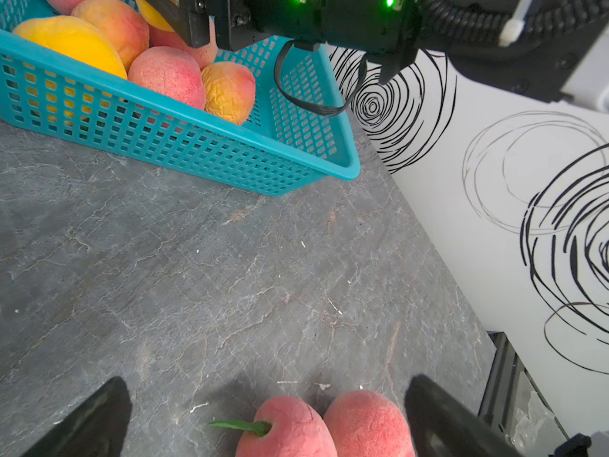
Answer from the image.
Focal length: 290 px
<question>What is the distance between the camera and pixel x=490, y=250?</question>
<answer>24.6 inches</answer>
<question>What distance is there between pixel x=490, y=250 and pixel x=96, y=454?</question>
<answer>27.2 inches</answer>
<question>Is pixel x=25, y=310 more in the foreground than pixel x=96, y=454?</question>
<answer>no</answer>
<question>Less than 3.5 inches between the lens and pixel x=572, y=86?</question>
<answer>no</answer>
<question>how far is pixel x=83, y=370 from pixel x=572, y=86 in real life</question>
<answer>12.7 inches</answer>
<question>How much is the distance from pixel x=243, y=283 to pixel x=604, y=174?</question>
<answer>22.7 inches</answer>
<question>Now determine: pixel x=243, y=283 or pixel x=604, y=174, which is farther from the camera?</question>
<answer>pixel x=604, y=174</answer>
<question>Depth estimate for pixel x=83, y=370, please.</question>
<answer>7.2 inches</answer>
